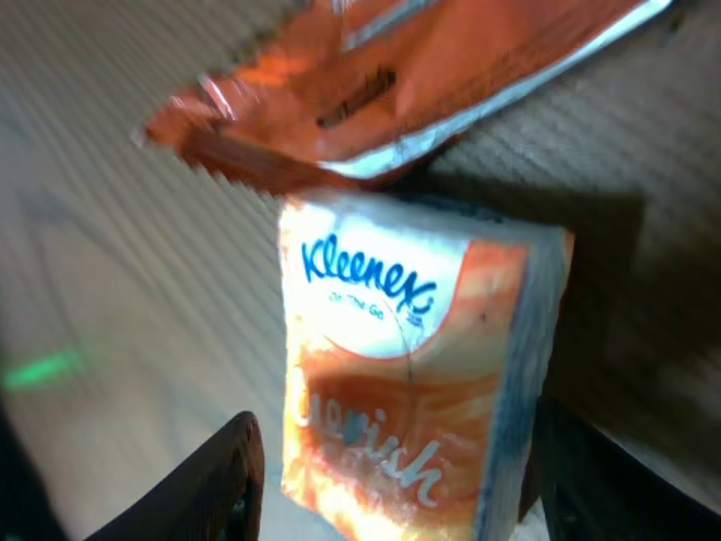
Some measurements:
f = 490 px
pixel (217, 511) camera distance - 75 mm.
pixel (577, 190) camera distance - 89 mm.
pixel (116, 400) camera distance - 218 mm.
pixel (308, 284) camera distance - 93 mm.
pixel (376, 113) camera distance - 77 mm.
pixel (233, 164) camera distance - 88 mm.
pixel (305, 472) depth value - 100 mm.
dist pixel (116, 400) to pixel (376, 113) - 197 mm.
